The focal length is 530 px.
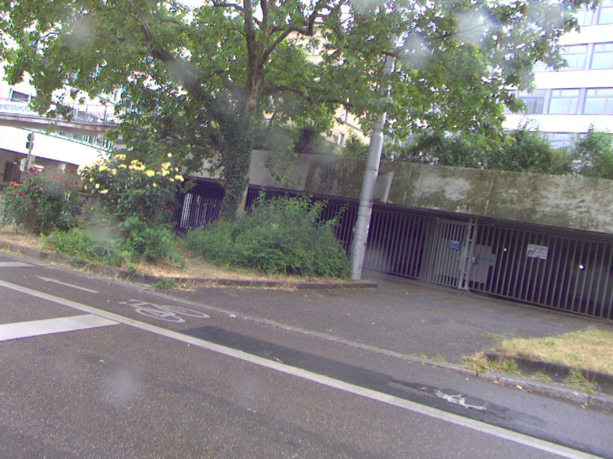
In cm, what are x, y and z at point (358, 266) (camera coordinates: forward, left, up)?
(1515, -139, -100)

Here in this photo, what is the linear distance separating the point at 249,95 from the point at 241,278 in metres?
6.84

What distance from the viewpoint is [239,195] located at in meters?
15.9

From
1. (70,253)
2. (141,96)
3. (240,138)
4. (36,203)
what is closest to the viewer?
(70,253)

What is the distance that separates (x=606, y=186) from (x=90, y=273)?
48.8 ft

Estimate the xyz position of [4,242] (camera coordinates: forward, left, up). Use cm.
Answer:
(1109, 674, -29)

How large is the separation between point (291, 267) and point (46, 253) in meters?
5.77

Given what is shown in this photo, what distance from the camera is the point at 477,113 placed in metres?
11.2

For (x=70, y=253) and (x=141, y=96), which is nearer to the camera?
(x=70, y=253)

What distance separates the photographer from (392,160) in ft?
68.6

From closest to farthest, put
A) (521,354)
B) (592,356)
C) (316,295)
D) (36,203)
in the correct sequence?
(521,354)
(592,356)
(316,295)
(36,203)

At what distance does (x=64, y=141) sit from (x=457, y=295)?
3453 centimetres

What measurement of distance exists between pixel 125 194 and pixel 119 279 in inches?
78.5

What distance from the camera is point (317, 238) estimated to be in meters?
15.2

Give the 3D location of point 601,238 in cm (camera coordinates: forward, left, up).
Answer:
(1862, -937, -25)

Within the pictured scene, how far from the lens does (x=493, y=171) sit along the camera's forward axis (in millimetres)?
18618

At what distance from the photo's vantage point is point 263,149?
973 inches

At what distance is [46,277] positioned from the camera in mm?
8579

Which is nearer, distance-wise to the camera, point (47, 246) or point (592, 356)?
point (592, 356)

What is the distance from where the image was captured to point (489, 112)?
11255 millimetres

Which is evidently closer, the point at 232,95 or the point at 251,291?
the point at 251,291

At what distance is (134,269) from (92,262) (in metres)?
1.16

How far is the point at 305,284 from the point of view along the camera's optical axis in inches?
505
